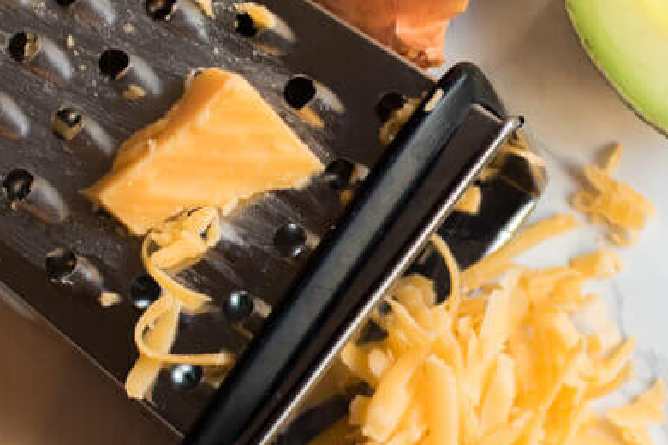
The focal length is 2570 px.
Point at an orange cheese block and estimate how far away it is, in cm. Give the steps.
Location: (202, 154)
Endpoints: (89, 195), (285, 124)
Apparent size = √((285 − 89)² + (195 − 124)²) = 208 px
Actual size ≈ 4.1 cm
Depth = focal length × actual size / apparent size = 2570 × 4.1 / 208 = 50.7 cm
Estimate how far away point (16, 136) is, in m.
0.52
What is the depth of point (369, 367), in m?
0.54
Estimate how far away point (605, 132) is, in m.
0.59
